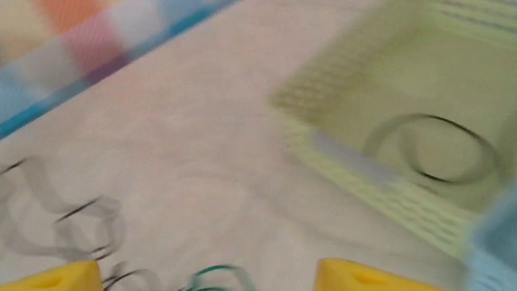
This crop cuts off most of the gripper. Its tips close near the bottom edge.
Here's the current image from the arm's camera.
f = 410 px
* **fingertips → the blue basket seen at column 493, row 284 (mm):** 263
